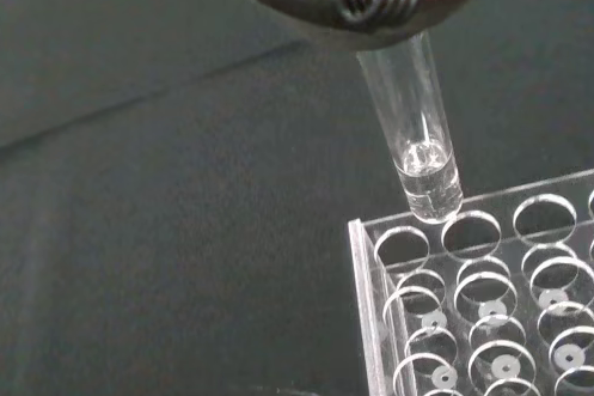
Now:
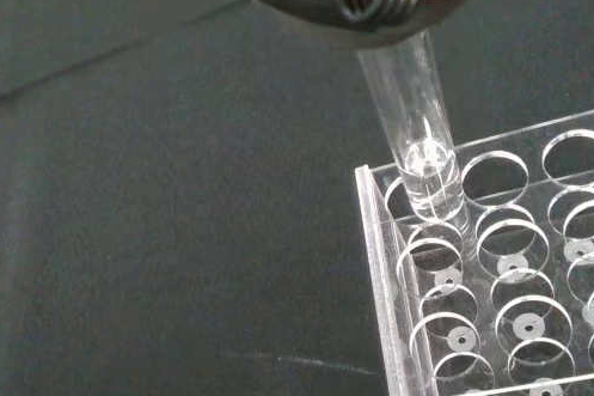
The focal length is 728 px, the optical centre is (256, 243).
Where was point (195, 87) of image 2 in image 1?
[206, 137]
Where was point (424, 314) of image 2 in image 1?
[409, 353]
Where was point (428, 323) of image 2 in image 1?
[411, 362]
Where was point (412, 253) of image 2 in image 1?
[401, 297]
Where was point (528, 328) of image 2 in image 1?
[505, 368]
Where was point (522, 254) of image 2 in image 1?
[501, 300]
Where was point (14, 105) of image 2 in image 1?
[38, 148]
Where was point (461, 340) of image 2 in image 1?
[444, 378]
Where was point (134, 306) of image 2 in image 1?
[144, 339]
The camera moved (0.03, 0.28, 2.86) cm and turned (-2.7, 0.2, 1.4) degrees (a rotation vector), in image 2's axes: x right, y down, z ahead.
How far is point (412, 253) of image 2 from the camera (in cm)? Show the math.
Match in image 1: (401, 297)
Lens distortion: small
With the camera's turn undone = (401, 297) rotated by (2.7, -0.2, -1.4) degrees = (399, 259)
Shift in x = 399 - 412 = -13 px
Pixels from centre = 399 - 256 = 143 px
Depth = (focal length * move right - pixels from centre * move ahead) / shift = (728 * 0.03 - 143 * 2.86) / (-13) = (21.84 - 408.98) / (-13) = -387.14 / (-13) = 29.8 cm
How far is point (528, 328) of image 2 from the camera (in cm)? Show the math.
Match in image 1: (505, 368)
Lens distortion: small
With the camera's turn undone = (505, 368) rotated by (2.7, -0.2, -1.4) degrees = (503, 327)
Shift in x = 503 - 528 = -25 px
Pixels from centre = 503 - 256 = 247 px
Depth = (focal length * move right - pixels from centre * move ahead) / shift = (728 * 0.03 - 247 * 2.86) / (-25) = (21.84 - 706.42) / (-25) = -684.58 / (-25) = 27.4 cm
